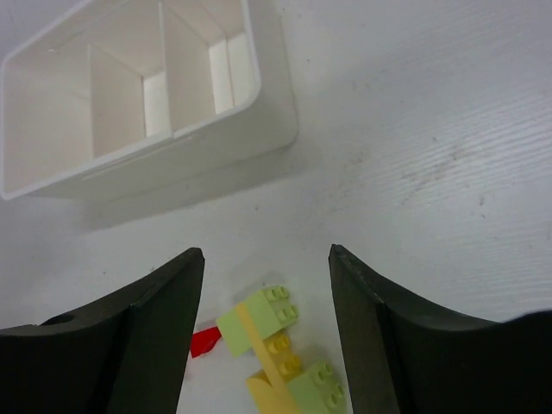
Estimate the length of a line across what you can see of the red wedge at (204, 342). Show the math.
Real span ≈ 1.9 cm
Edges: (201, 331), (208, 351)
Span in the image = √((208 − 201)² + (351 − 331)²) = 21 px
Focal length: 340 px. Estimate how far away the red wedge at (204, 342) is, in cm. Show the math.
Distance from the camera = focal length × real span / span in the image = 340 × 1.9 / 21 = 30.8 cm
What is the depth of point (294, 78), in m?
0.286
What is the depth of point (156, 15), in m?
0.285
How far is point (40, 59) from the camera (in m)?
0.315
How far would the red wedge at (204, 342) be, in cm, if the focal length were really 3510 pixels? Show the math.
Distance from the camera = focal length × real span / span in the image = 3510 × 1.9 / 21 = 317.6 cm
